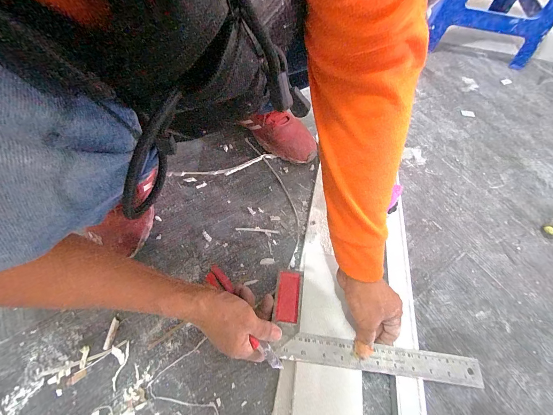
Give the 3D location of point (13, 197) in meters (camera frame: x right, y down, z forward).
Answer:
(-0.117, -0.004, 0.117)

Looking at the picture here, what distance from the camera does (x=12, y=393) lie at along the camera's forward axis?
33.9 cm

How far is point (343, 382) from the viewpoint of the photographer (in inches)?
14.00

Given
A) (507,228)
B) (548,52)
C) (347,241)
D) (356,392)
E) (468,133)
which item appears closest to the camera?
(347,241)

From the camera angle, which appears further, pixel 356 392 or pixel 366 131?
pixel 356 392

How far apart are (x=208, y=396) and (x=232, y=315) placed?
12.8 centimetres

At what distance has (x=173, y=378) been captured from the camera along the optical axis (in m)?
0.361

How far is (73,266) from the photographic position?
0.265 m

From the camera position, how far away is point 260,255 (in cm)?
45.9

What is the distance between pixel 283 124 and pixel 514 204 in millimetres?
508

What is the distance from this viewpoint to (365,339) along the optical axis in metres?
0.359

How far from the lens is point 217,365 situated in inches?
14.67

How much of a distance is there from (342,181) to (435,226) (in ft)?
1.124

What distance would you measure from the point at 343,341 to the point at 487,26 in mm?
992

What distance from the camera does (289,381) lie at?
357 millimetres

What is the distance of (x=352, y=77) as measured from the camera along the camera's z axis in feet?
0.734

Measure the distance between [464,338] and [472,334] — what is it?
0.048 feet

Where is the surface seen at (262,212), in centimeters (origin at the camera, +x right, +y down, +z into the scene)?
(-2.8, 0.9, 50.2)

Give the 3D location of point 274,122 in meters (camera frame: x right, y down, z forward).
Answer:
(-0.004, -0.173, 0.533)

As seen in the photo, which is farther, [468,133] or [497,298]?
[468,133]

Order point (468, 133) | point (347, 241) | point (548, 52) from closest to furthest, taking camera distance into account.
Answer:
point (347, 241), point (468, 133), point (548, 52)

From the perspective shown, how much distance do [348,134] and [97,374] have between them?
1.446ft
